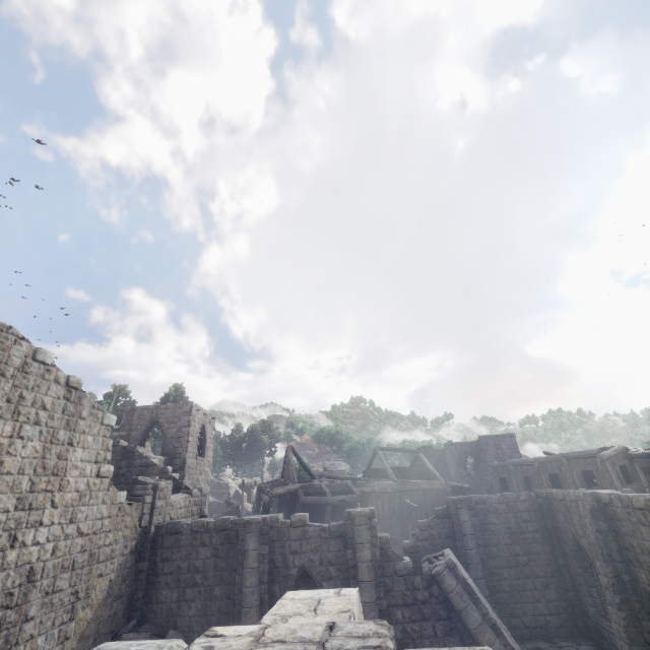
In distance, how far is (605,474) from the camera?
61.7 ft

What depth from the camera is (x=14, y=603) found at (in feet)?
29.8

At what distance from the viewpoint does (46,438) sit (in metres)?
10.5

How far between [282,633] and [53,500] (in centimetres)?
1254

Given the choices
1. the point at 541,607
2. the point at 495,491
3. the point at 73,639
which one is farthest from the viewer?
the point at 495,491

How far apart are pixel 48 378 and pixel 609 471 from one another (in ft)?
90.7

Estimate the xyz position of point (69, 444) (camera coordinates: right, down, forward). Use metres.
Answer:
(-8.92, 4.17, 11.35)

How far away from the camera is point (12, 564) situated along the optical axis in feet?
30.0

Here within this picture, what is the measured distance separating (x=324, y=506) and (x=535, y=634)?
15035 mm

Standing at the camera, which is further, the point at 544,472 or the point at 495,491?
the point at 495,491

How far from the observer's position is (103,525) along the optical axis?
1236 centimetres

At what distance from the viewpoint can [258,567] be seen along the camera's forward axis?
1333 centimetres

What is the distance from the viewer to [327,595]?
3.03 metres

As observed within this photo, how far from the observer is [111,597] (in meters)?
12.4

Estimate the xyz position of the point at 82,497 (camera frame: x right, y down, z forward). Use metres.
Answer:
(-8.66, 6.16, 11.62)

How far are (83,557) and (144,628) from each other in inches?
169

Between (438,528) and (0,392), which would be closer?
(0,392)

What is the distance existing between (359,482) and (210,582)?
16.6 meters

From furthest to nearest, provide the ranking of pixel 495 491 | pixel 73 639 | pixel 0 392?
pixel 495 491 → pixel 73 639 → pixel 0 392

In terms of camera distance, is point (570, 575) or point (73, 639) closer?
point (73, 639)

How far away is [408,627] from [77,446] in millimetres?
13922

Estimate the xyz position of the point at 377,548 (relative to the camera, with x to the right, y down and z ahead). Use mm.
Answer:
(2122, 9087, 13188)

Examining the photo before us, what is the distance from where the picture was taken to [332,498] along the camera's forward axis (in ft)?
82.0
